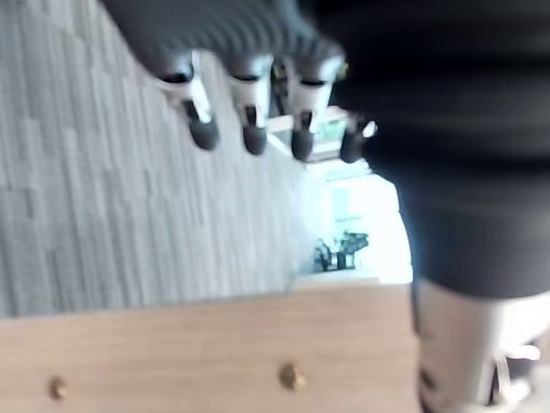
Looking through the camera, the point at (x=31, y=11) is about 918 millimetres away.
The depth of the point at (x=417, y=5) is 42 millimetres.
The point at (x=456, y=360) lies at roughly 63 millimetres from the camera.
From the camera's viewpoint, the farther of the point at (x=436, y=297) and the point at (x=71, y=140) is the point at (x=71, y=140).
